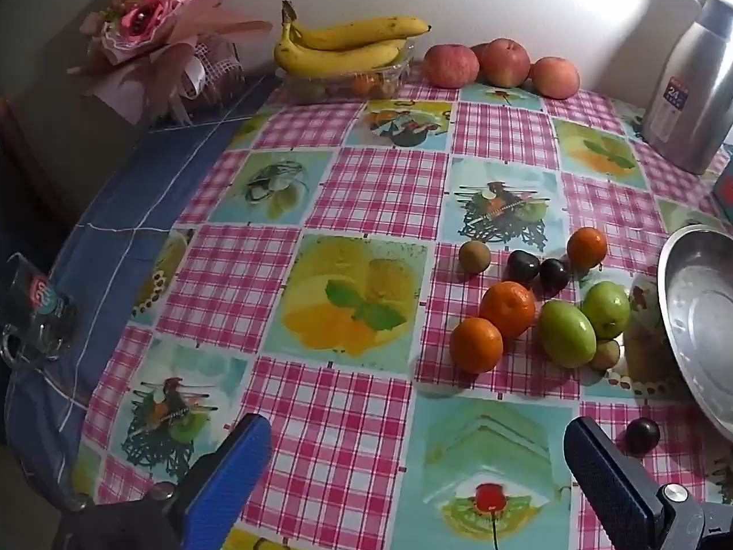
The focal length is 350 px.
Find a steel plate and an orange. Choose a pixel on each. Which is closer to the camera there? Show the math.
Steel plate: pixel (712, 265), depth ≈ 28.4 cm
Orange: pixel (509, 304), depth ≈ 23.6 cm
Compare the depths: 23.6 < 28.4
Closer to the camera: orange
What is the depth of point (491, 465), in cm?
21.4
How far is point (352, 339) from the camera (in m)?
0.261
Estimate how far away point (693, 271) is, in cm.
28.4
